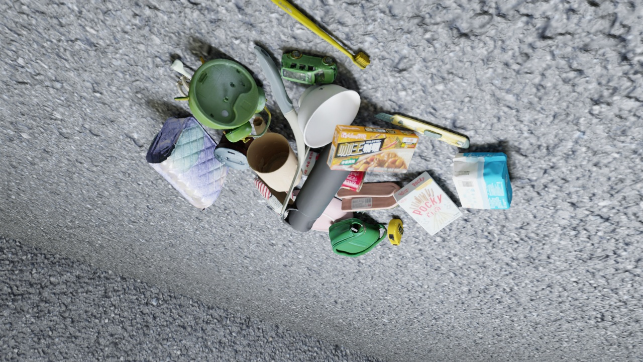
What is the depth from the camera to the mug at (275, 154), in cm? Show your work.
Edges: (257, 117), (285, 192)
Physical span across the view ≈ 15.5 cm
Apparent span = √((285 - 257)² + (192 - 117)²) = 80 px
Focal length ≈ 460 px
Depth = focal length × physical span / apparent span = 460 × 15.5 / 80 = 89.1 cm
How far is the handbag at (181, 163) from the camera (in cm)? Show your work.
Edges: (158, 132), (221, 190)
Physical span across the view ≈ 18.6 cm
Apparent span = √((221 - 158)² + (190 - 132)²) = 86 px
Depth = focal length × physical span / apparent span = 460 × 18.6 / 86 = 99.5 cm
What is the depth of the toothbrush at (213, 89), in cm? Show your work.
Edges: (174, 98), (265, 98)
Physical span across the view ≈ 16.8 cm
Apparent span = 265 - 174 = 91 px
Depth = focal length × physical span / apparent span = 460 × 16.8 / 91 = 84.9 cm
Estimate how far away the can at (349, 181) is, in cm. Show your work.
Edges: (304, 161), (363, 182)
Physical span across the view ≈ 13.0 cm
Apparent span = √((363 - 304)² + (182 - 161)²) = 63 px
Depth = focal length × physical span / apparent span = 460 × 13.0 / 63 = 94.9 cm
